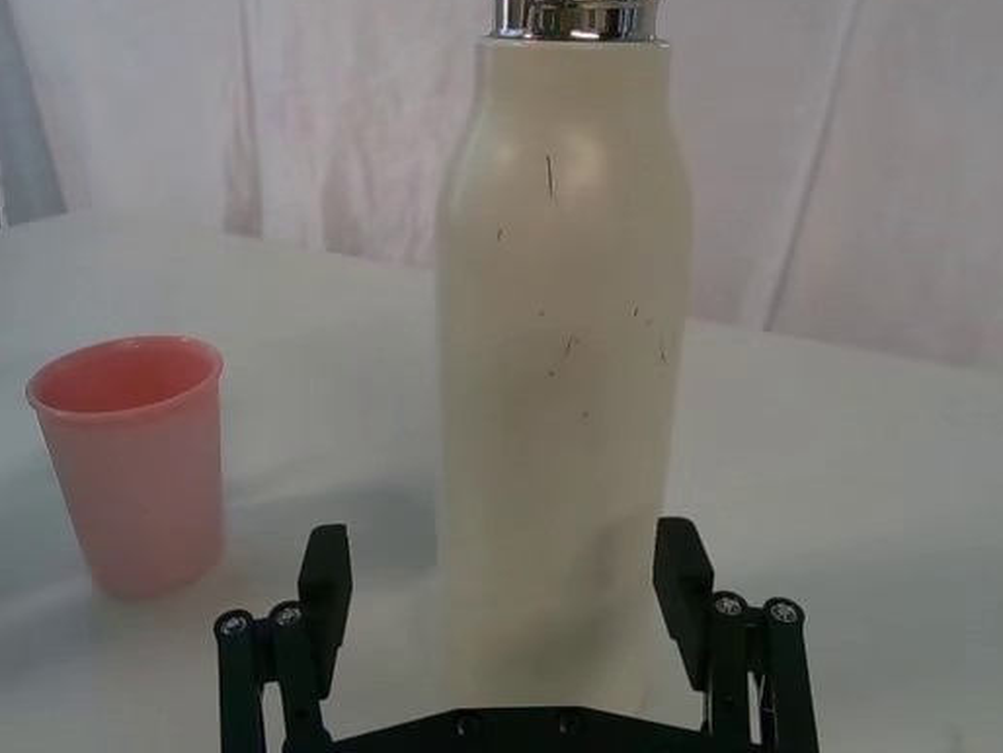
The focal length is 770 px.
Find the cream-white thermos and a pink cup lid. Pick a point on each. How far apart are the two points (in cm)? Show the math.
Cream-white thermos: at (566, 324), depth: about 17.7 cm
Pink cup lid: at (137, 457), depth: about 26.4 cm
Offset in the image plane: about 14.6 cm
Depth offset = 26.4 - 17.7 = 8.7 cm
Distance = sqrt(offset in the image plane^2 + depth offset^2) = sqrt(14.6^2 + 8.7^2) = 17.0 cm
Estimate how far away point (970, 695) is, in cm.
24.9
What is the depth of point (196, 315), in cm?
57.0
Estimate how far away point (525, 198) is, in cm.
17.3
